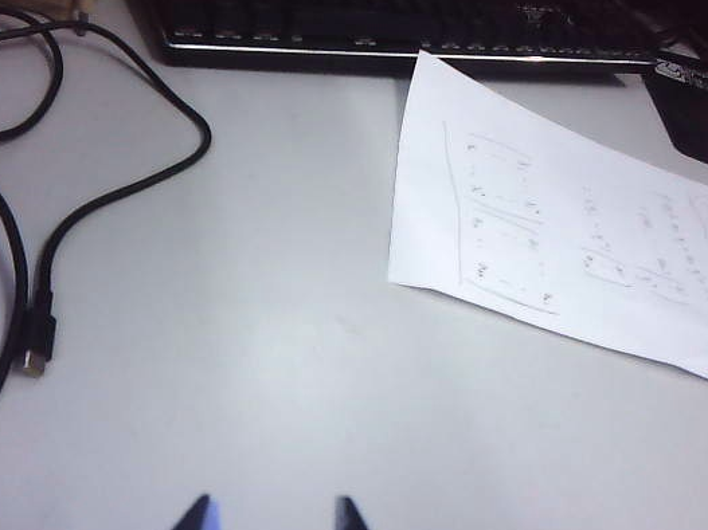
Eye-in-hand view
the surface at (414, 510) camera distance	216 mm.
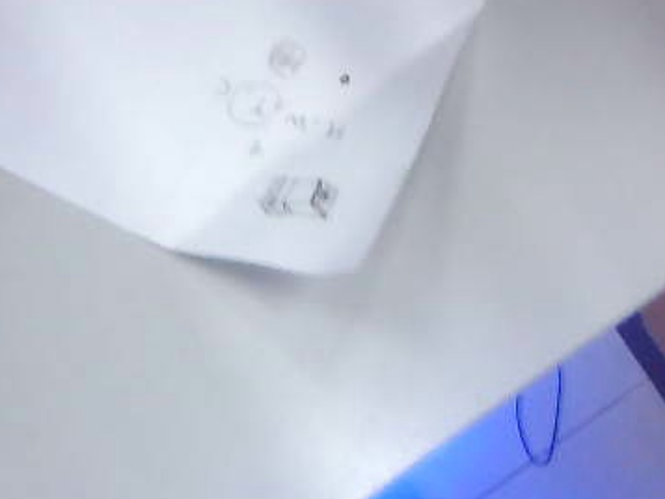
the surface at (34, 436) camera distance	231 mm.
